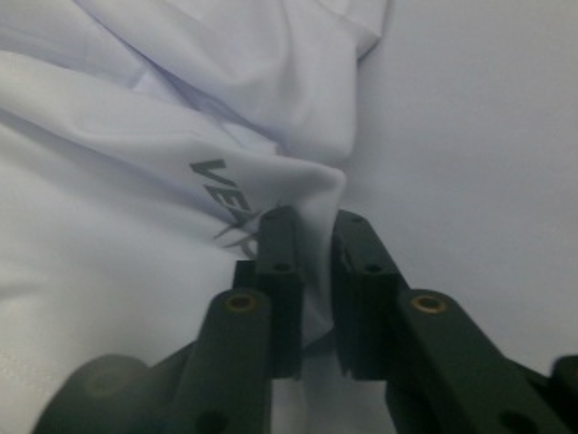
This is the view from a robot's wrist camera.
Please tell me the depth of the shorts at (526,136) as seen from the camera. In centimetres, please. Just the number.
14.3
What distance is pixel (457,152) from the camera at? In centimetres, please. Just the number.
13.8
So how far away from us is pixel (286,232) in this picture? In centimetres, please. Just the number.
8.9
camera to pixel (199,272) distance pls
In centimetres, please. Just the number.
10.0
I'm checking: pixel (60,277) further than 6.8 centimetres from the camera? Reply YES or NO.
YES
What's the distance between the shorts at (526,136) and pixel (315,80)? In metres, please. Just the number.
0.079
